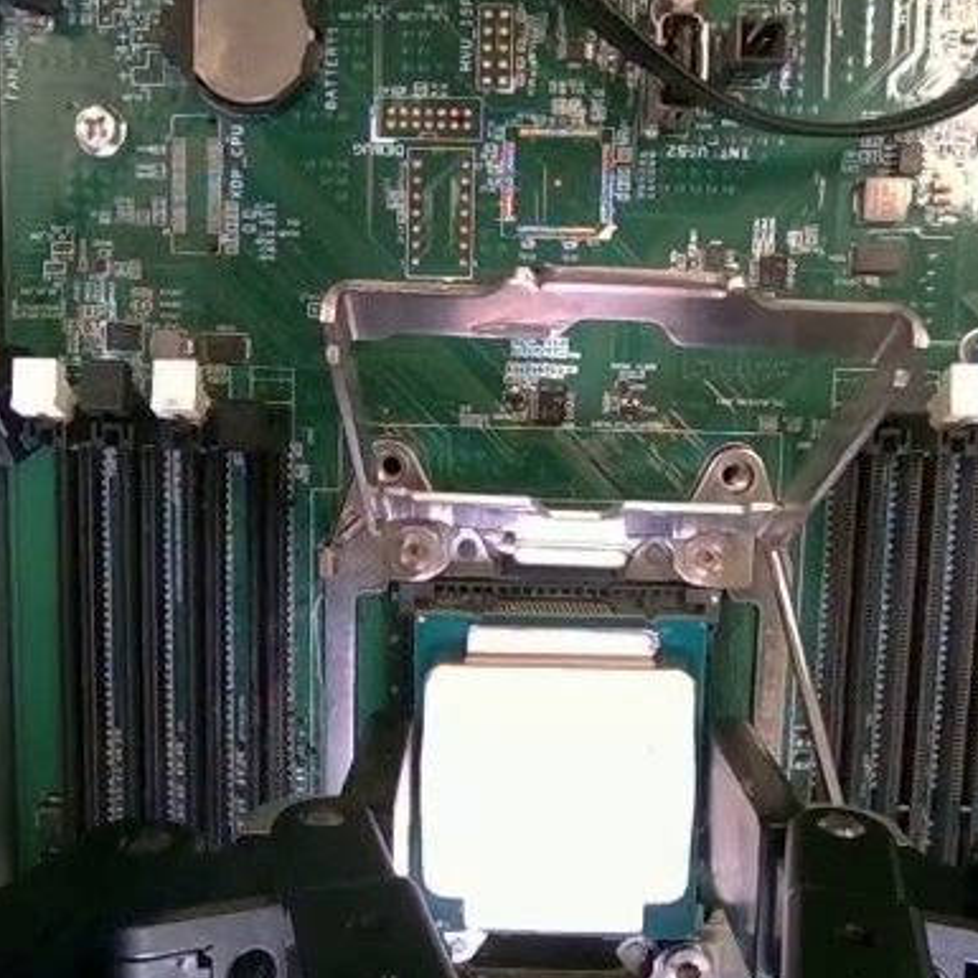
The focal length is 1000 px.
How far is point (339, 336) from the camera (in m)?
0.103
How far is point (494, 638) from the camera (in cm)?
15.4
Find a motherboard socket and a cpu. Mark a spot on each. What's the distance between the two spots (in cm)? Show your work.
Motherboard socket: at (542, 598), depth ≈ 16.1 cm
Cpu: at (557, 796), depth ≈ 14.6 cm
Difference across the image ≈ 2.7 cm
Depth difference = 16.1 − 14.6 = 1.5 cm
Total distance = √(difference across the image² + depth difference²) = √(2.7² + 1.5²) = 3.1 cm
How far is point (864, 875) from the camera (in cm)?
9.5
